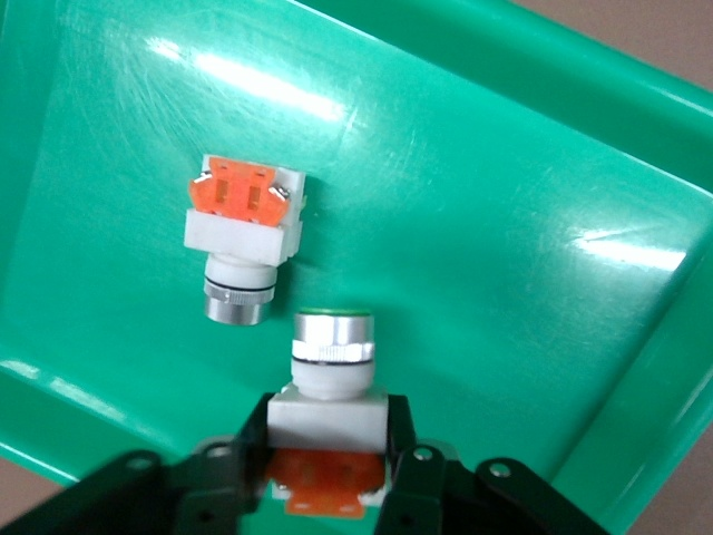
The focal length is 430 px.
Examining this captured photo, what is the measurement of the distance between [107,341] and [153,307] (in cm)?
3.2

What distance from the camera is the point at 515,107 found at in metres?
0.16

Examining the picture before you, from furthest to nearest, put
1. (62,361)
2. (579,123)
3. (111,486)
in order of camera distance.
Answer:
(62,361)
(579,123)
(111,486)

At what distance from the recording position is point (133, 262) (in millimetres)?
194

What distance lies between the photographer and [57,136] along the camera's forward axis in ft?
0.60

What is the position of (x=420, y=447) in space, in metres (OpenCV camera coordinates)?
(0.017, 0.049, 0.120)

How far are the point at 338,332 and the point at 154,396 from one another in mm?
130

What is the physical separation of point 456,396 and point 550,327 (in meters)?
0.05

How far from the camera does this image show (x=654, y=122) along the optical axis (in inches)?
5.57

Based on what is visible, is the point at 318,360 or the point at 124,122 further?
the point at 124,122

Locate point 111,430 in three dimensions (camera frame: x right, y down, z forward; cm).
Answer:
(-12.4, 7.9, 21.3)

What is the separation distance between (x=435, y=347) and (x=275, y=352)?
72mm

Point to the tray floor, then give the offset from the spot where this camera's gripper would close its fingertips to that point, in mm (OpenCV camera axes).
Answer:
(479, 201), offset (58, -90, 7)

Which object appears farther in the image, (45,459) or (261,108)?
(45,459)

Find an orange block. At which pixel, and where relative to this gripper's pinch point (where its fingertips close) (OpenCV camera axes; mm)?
(331, 385), offset (2, -28, -35)

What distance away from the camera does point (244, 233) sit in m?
0.15

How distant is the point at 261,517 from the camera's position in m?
0.21

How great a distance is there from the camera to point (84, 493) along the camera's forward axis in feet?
0.32

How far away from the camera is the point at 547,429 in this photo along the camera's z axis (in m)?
0.19
